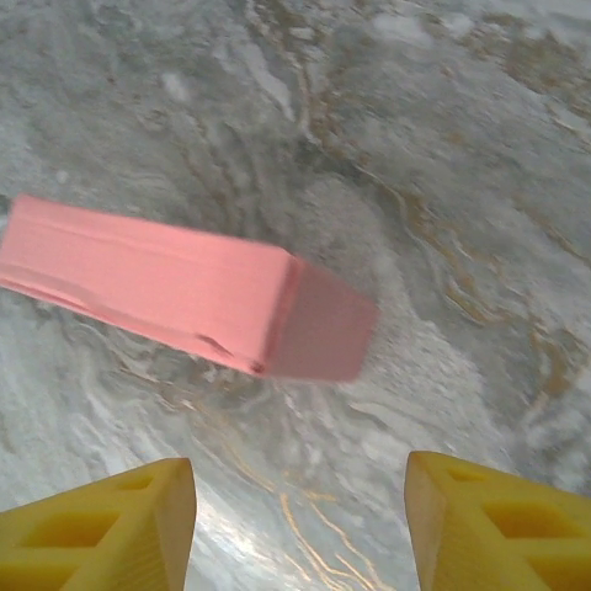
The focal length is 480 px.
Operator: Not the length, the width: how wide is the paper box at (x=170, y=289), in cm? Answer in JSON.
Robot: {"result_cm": 4.2}
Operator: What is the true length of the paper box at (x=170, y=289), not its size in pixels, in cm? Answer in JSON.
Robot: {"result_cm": 17.8}
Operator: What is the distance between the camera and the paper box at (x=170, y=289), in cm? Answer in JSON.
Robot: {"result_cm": 17.5}
